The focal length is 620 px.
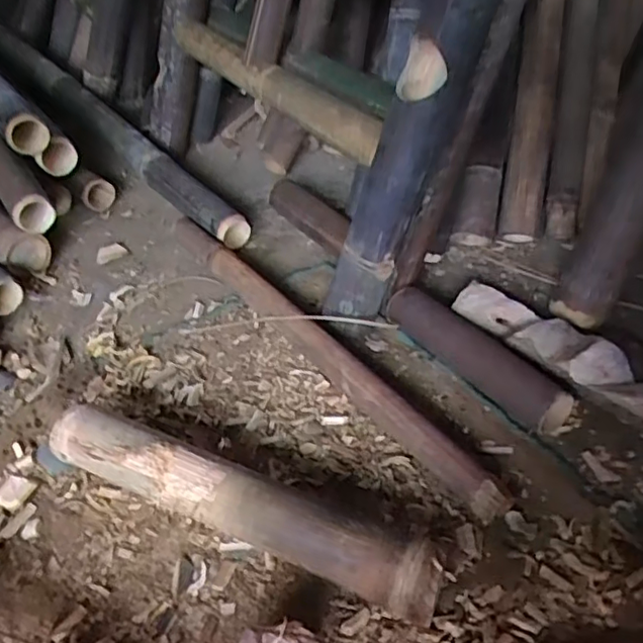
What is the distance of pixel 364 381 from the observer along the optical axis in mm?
690

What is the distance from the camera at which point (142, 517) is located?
2.030 ft

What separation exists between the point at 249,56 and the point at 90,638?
0.75 meters

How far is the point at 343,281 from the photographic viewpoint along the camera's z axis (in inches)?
30.33

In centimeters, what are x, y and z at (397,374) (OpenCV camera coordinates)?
(9.1, 6.4, 74.6)

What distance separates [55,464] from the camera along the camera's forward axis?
2.183ft

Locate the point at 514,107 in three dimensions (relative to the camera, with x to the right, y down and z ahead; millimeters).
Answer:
(271, -301, 878)

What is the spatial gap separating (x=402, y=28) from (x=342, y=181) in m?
0.36

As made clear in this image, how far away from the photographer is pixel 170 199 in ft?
3.35

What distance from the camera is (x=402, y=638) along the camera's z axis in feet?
1.71

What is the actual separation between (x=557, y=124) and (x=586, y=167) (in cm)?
12.2

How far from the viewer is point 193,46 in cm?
100.7

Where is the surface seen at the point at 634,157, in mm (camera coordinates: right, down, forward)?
(372, -195, 741)

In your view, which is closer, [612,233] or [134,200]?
[612,233]

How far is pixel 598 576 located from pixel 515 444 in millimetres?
152

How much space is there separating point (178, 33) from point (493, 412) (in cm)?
81.0

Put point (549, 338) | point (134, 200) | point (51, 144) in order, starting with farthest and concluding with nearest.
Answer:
point (134, 200) → point (51, 144) → point (549, 338)

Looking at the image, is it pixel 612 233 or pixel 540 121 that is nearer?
pixel 612 233

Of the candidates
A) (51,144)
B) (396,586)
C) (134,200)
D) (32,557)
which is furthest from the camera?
(134,200)

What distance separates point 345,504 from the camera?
2.030ft

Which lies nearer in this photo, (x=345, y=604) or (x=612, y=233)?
(x=345, y=604)

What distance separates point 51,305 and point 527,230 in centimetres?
69.5

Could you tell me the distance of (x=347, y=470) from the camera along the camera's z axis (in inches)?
25.59
